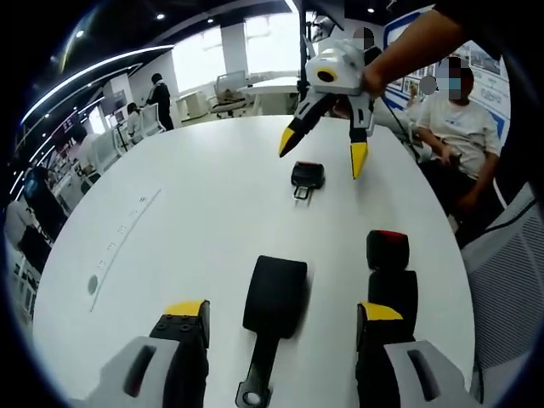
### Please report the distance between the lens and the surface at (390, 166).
0.328 meters

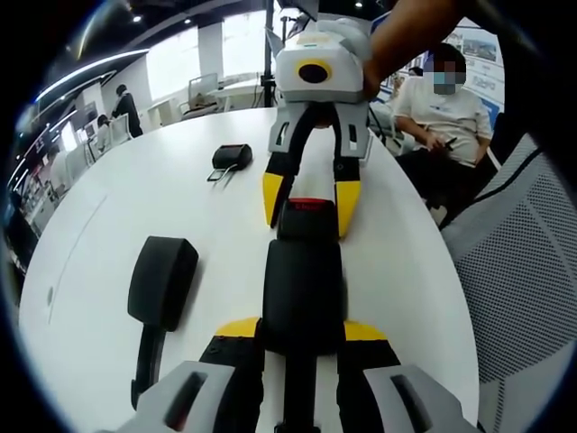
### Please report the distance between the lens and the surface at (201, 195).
0.217 meters

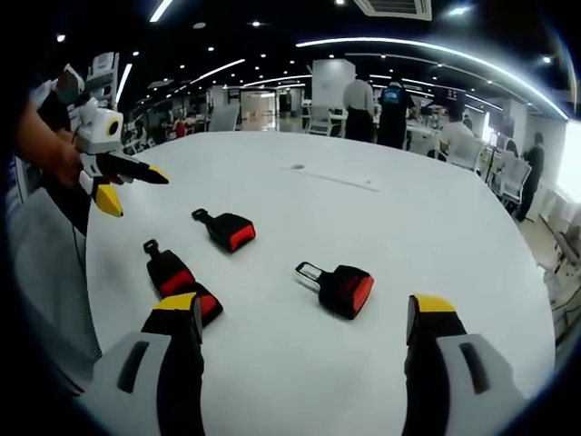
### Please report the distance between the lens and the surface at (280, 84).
5.586 meters

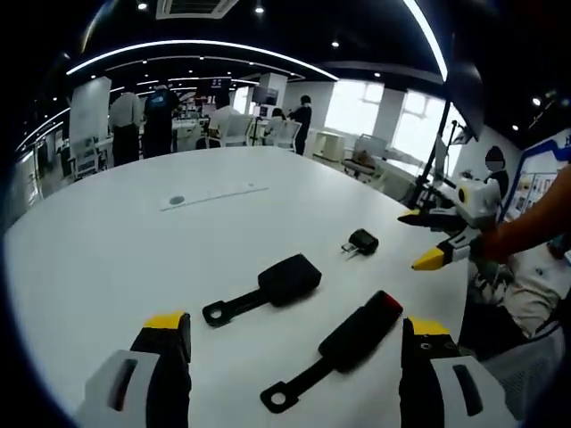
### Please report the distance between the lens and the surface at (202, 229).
0.317 meters

